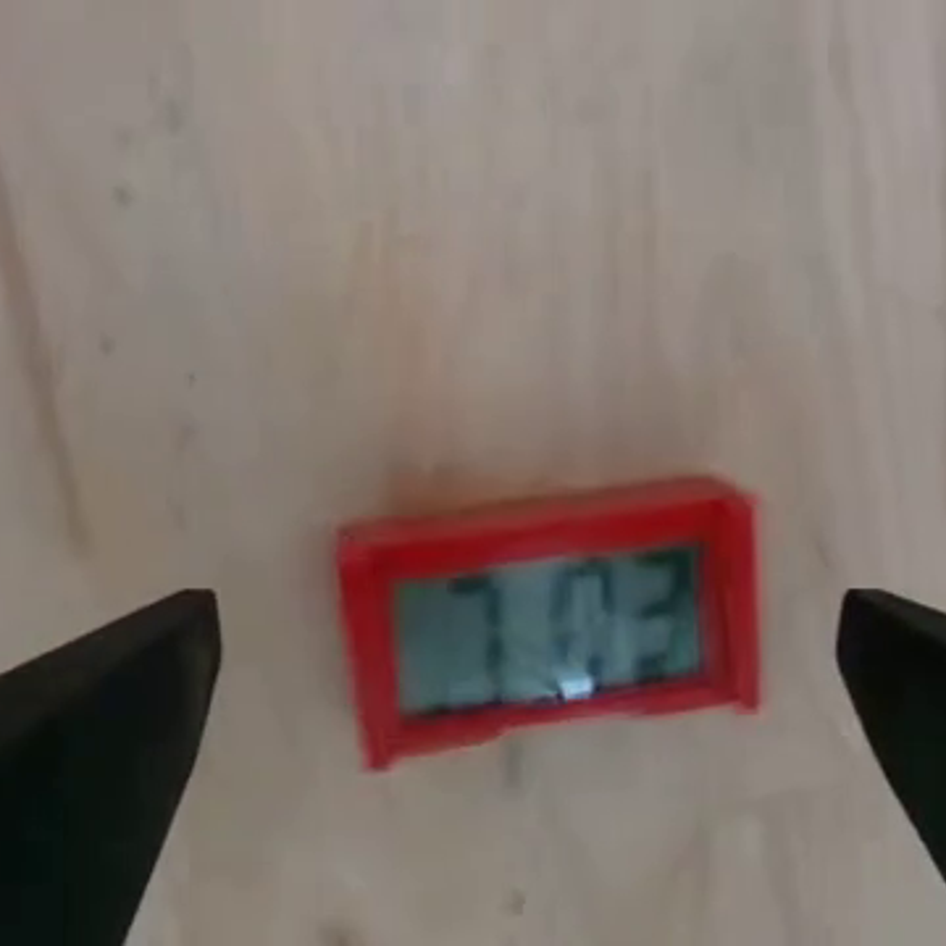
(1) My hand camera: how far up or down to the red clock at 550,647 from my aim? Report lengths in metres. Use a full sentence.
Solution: In the gripper's frame, the red clock at 550,647 sits relative to its pointing line, up or down, at 0.005 m down.
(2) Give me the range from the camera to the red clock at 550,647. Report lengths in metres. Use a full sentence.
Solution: The red clock at 550,647 is at a depth of 0.114 m.
